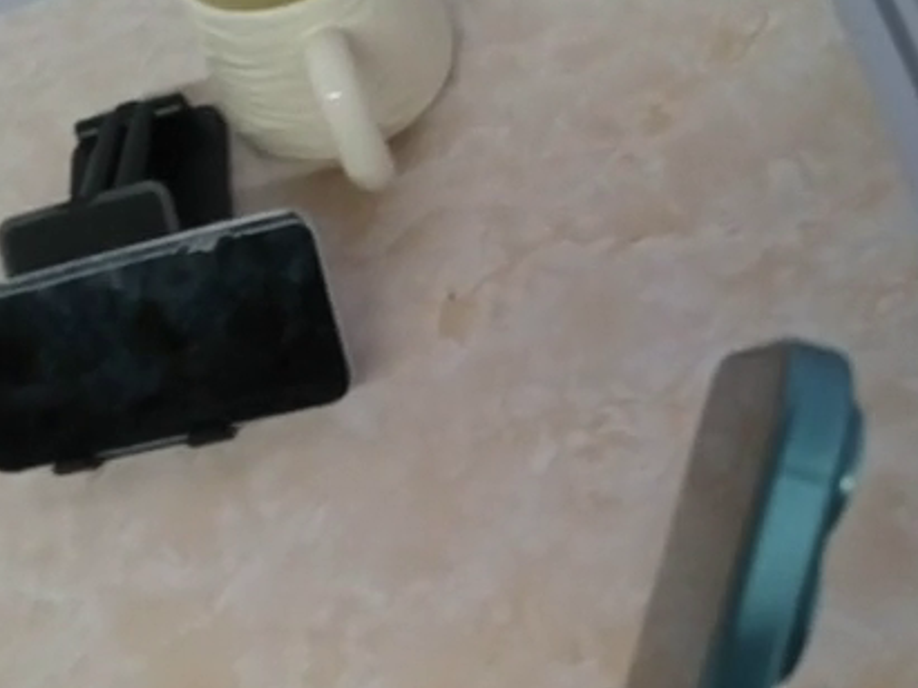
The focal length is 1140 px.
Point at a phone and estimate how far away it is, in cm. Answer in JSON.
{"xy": [190, 333], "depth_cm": 38.9}
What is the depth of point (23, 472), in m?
0.432
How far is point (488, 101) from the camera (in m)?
0.457
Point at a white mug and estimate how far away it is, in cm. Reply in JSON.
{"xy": [318, 14], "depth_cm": 38.7}
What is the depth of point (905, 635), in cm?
34.9
